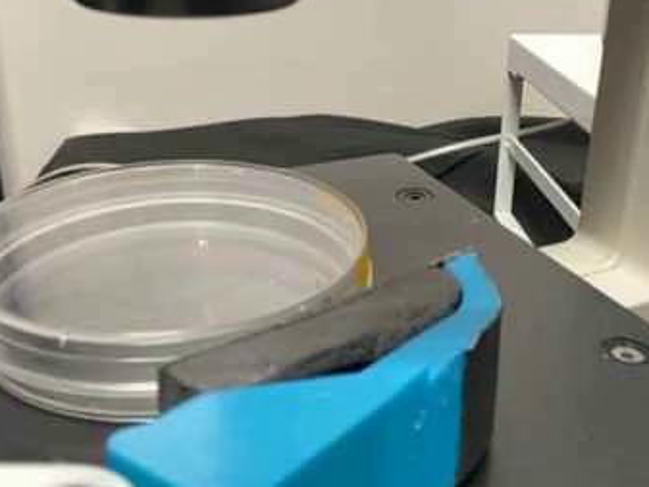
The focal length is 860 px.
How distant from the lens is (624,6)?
0.230 metres

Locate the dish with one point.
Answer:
(149,245)

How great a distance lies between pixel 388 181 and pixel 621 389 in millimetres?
120

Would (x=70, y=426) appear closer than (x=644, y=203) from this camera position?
Yes

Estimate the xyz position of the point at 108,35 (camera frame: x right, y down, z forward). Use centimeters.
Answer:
(-21.8, -21.0, 87.5)

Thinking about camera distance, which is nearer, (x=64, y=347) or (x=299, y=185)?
(x=64, y=347)

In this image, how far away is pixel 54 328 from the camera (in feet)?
0.535

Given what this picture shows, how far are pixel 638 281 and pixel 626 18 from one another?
74 millimetres

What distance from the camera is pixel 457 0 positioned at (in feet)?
2.973

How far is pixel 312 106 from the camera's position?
937 mm

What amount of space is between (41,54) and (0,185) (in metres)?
0.146

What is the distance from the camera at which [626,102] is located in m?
0.237

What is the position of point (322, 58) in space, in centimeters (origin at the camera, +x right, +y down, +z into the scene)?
(-0.2, -19.7, 91.5)

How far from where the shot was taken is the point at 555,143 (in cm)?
74.6

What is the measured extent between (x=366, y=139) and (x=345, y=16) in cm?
13.2

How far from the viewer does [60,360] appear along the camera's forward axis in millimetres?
163

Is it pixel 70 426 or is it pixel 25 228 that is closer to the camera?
pixel 70 426

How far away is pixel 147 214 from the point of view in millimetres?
236
